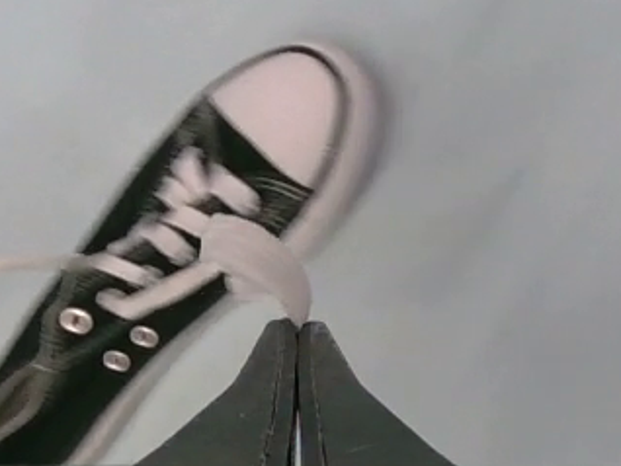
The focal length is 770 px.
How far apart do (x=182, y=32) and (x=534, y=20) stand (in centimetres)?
17.5

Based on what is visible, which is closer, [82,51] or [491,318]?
[491,318]

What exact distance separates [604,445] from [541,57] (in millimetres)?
169

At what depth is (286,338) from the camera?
0.437 feet

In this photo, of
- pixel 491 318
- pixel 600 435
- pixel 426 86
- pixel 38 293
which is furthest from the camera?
pixel 38 293

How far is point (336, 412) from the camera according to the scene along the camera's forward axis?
9.8 cm

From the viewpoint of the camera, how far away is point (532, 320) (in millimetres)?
323

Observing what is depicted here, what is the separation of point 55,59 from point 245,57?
11.3 centimetres

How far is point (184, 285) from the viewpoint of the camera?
31.7 centimetres

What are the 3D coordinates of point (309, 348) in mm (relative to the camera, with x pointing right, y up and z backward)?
(0, -20, -130)

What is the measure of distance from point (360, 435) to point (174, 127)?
0.938 ft

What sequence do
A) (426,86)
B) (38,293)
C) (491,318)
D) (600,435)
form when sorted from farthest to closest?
(38,293) → (426,86) → (491,318) → (600,435)

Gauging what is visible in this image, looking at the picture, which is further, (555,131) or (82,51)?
(82,51)

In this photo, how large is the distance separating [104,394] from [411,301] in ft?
0.462

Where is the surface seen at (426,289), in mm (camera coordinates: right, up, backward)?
(51, -25, -338)

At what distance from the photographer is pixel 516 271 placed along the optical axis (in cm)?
32.9

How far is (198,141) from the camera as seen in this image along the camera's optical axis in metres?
0.340

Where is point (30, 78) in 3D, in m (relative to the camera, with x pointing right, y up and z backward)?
(-0.155, 0.085, -0.422)

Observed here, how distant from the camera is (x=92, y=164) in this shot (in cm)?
40.0

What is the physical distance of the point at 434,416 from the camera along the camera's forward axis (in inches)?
12.87

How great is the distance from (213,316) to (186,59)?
0.456ft

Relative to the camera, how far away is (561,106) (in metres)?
0.336

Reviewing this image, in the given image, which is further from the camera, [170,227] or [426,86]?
[426,86]
